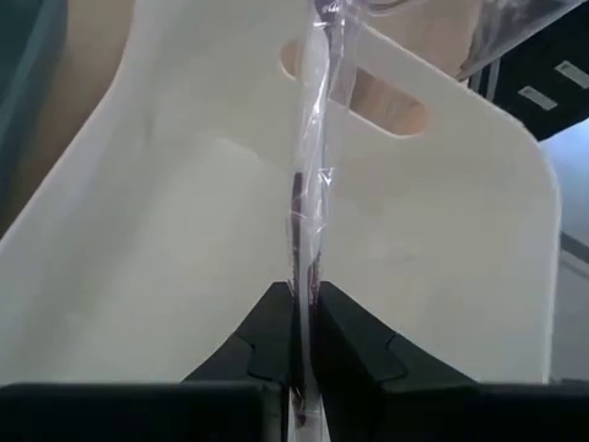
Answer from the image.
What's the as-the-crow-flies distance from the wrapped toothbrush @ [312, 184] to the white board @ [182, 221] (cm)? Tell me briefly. approx 7.7 centimetres
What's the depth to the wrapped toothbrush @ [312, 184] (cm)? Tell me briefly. Its depth is about 10.5 centimetres.
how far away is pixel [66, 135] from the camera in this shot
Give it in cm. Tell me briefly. The camera is 15.7 centimetres from pixel [66, 135].
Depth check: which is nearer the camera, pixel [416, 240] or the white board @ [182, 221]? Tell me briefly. The white board @ [182, 221] is in front.
